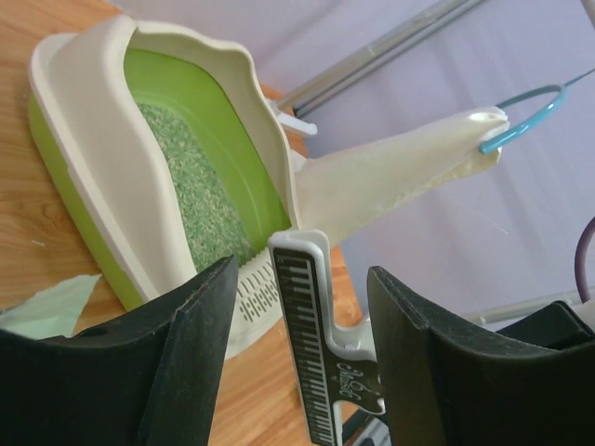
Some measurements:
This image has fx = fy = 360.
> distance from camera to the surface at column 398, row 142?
Roughly 47.2 cm.
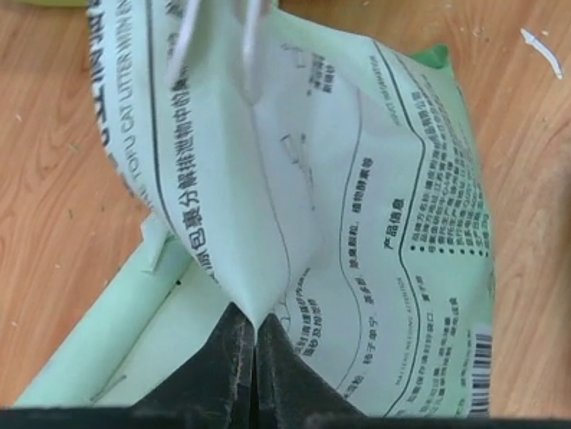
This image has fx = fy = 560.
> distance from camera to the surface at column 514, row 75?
Roughly 30.6 cm.
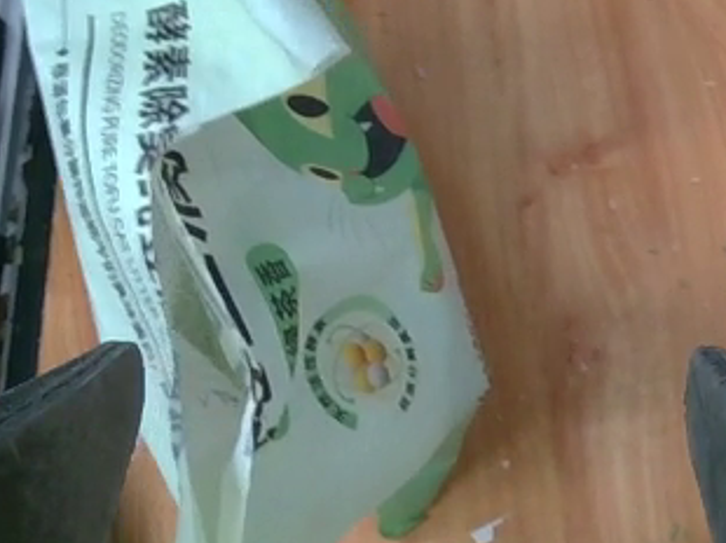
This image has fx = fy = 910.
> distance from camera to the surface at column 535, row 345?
Roughly 38.4 cm.
